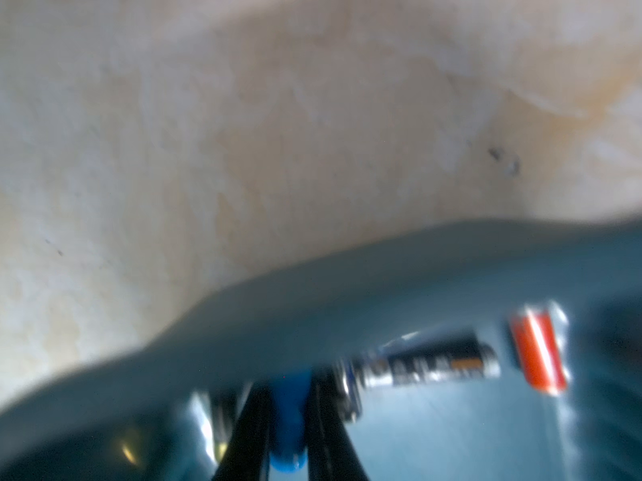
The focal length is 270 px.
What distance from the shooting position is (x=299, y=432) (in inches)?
3.12

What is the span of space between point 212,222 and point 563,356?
127 millimetres

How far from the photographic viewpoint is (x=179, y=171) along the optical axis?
3.35 inches

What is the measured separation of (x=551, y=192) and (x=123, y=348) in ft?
0.514

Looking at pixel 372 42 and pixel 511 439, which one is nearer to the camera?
pixel 372 42

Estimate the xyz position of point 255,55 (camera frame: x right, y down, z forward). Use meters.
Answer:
(-0.020, -0.053, 0.081)

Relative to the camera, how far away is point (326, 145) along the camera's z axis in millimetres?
86

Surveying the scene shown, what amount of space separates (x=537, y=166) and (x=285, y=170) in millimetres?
79

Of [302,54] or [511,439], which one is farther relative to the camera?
[511,439]

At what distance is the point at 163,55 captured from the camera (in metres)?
0.079

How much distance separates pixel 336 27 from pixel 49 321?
139 mm

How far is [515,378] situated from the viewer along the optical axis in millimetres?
101

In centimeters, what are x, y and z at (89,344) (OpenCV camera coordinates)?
(-8.8, 3.7, 9.4)

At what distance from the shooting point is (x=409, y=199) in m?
0.091

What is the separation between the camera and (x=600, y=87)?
8.8cm

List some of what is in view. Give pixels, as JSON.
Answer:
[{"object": "storage box", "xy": [337, 300]}]

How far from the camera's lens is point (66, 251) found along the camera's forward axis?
0.088 meters
